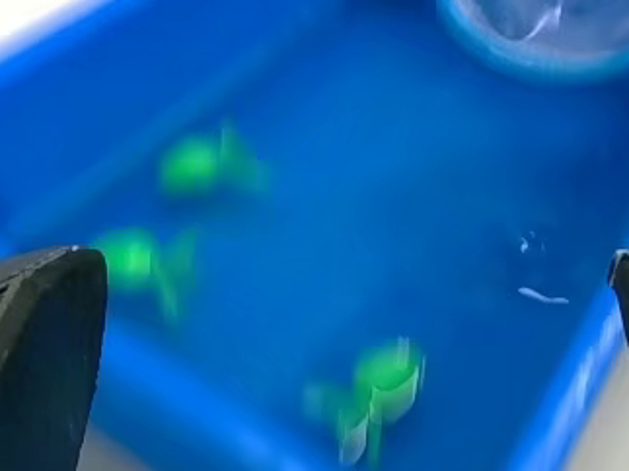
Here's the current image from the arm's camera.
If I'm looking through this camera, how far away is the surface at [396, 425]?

It's roughly 22.6cm from the lens.

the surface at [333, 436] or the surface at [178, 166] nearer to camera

It looks like the surface at [333, 436] is nearer.

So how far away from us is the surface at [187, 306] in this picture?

Depth: 25.4cm.

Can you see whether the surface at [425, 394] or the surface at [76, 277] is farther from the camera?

The farther one is the surface at [425, 394].

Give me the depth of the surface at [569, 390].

Maybe 16.1cm.

